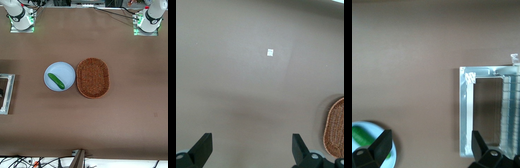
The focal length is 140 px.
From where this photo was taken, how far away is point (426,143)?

about 48.5 cm

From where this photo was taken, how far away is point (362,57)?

about 46.4 cm

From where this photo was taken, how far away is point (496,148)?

about 45.2 cm

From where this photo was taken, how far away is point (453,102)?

about 45.9 cm

